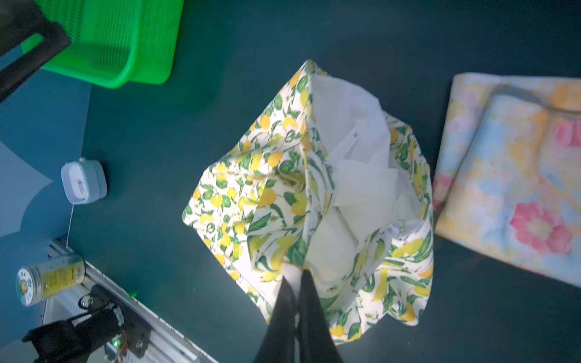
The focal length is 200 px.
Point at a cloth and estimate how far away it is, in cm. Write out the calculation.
Location: (507, 180)
Endpoints: (507, 76), (507, 262)
Size in pixels = 262 - 76 = 186 px
Real size: about 19.0 cm
Depth = focal length * real size / size in pixels = 200 * 19.0 / 186 = 20.4 cm
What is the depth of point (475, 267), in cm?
25.1
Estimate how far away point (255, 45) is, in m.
0.35
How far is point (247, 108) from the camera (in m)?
0.36
